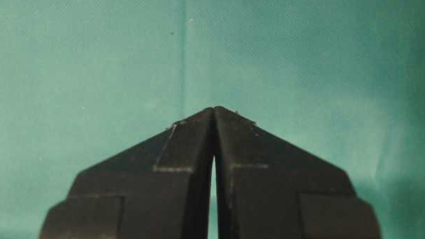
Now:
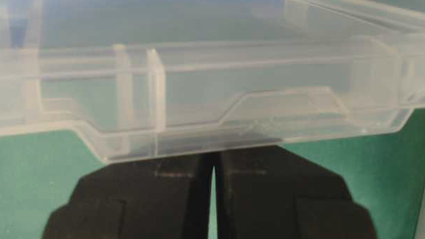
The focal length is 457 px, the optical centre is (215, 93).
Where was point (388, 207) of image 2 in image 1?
[412, 110]
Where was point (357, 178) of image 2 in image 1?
[380, 79]
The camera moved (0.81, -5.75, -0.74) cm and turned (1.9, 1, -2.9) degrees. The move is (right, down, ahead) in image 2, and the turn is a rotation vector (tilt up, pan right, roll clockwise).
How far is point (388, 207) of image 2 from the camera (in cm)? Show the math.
Match in image 1: (412, 110)
Lens distortion: small
With the camera's turn undone = (412, 110) rotated by (-1.9, -1, 2.9) degrees = (402, 135)
Disparity in y = 135 − 207 = -72 px
Pixels from centre = 135 − 93 = 42 px
Depth = (focal length × move down − pixels from centre × move ahead) / disparity = (457 × (-5.75) − 42 × (-0.74)) / (-72) = (-2627.75 − (-31.08)) / (-72) = -2596.67 / (-72) = 36.1 cm
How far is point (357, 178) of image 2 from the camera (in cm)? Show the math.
Match in image 1: (380, 79)
Lens distortion: small
With the camera's turn undone = (380, 79) rotated by (-1.9, -1, 2.9) degrees = (371, 102)
Disparity in y = 102 − 178 = -76 px
Pixels from centre = 102 − 93 = 9 px
Depth = (focal length × move down − pixels from centre × move ahead) / disparity = (457 × (-5.75) − 9 × (-0.74)) / (-76) = (-2627.75 − (-6.66)) / (-76) = -2621.09 / (-76) = 34.5 cm
